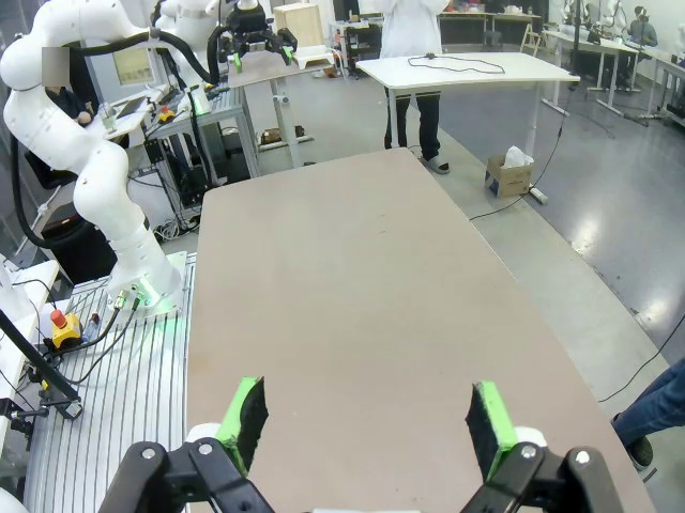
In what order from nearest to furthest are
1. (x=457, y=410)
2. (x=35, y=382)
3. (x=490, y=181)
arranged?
(x=457, y=410) → (x=35, y=382) → (x=490, y=181)

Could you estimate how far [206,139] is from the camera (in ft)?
7.80

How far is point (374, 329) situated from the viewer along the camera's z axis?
0.62m

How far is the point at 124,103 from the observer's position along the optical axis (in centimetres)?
262.9

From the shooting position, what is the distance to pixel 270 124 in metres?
3.52

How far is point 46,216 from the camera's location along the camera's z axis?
3383 millimetres

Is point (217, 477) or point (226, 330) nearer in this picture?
point (217, 477)

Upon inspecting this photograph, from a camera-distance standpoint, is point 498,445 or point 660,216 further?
point 660,216

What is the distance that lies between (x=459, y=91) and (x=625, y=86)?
4252 millimetres

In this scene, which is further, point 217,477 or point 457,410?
point 457,410

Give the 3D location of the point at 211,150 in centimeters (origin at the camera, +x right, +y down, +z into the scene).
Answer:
(-91.5, -82.4, 248.2)

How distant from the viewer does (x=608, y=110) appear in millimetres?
3470

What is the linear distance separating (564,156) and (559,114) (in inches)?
41.55

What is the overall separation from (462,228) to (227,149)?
7.738ft

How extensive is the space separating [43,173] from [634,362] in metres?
3.91

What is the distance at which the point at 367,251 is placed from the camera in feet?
2.51

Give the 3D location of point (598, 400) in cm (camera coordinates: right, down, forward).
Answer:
(105.2, 54.3, 126.6)

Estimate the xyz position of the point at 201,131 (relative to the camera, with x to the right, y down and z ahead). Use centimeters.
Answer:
(-91.7, -88.7, 227.4)

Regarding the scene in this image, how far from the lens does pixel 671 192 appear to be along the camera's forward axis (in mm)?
2227

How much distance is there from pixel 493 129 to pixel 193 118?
2.50 meters

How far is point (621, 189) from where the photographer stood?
7.554ft

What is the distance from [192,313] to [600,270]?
2013mm

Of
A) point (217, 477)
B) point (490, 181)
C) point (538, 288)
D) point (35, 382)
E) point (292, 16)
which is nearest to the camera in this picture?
point (217, 477)
